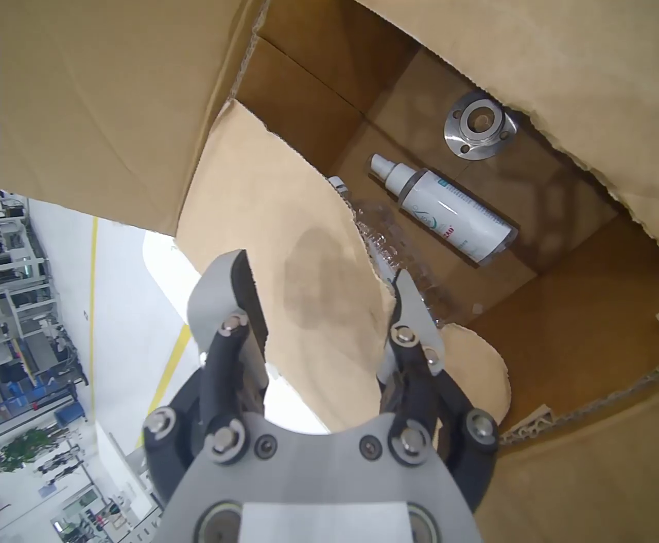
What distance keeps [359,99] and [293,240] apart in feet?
0.611

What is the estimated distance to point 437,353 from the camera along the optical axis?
0.085m

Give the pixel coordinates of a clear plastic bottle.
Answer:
[383, 242]

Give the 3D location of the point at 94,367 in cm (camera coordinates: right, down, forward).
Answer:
(-325.3, 136.8, 333.8)

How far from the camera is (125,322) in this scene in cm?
230.1

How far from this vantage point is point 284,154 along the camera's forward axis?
0.419 feet

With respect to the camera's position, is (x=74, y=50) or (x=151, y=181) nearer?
(x=74, y=50)

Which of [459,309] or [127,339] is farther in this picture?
[127,339]

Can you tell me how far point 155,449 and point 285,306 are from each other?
9.9 centimetres

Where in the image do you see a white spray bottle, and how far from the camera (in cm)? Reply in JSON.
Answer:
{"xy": [446, 209], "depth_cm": 22.1}

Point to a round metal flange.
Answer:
(479, 126)

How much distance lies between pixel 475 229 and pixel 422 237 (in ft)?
0.179

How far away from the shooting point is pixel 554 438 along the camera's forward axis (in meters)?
0.086

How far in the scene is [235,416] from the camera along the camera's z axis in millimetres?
62

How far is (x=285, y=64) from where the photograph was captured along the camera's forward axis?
0.519 ft

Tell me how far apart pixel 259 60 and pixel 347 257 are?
0.135 m

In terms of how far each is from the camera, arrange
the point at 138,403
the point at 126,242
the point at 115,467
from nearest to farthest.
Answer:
the point at 115,467
the point at 126,242
the point at 138,403

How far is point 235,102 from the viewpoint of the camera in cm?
14.5

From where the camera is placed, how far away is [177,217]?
199 millimetres

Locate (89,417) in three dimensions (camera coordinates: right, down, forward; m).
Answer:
(-4.480, 2.800, 4.396)
